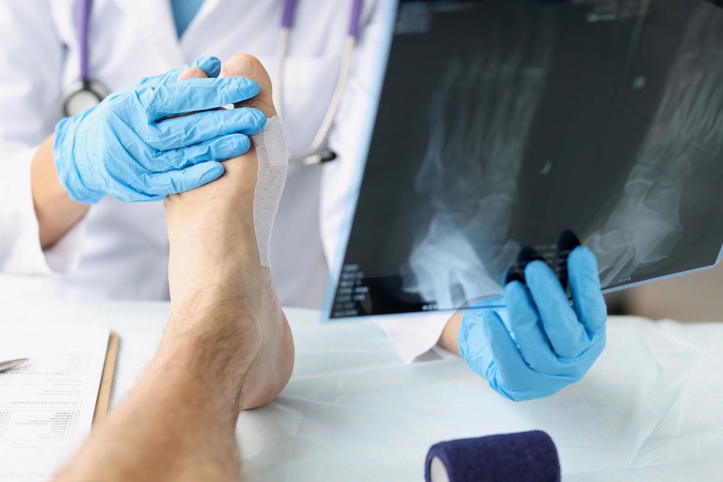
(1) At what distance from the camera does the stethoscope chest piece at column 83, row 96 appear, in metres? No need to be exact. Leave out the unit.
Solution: 0.77
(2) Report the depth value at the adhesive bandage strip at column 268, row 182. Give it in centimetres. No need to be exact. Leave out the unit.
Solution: 63
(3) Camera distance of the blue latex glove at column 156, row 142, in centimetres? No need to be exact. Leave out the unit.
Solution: 63
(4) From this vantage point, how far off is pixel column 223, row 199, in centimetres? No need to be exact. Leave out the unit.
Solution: 61
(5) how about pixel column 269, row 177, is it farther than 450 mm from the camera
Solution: yes
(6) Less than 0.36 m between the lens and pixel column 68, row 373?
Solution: no
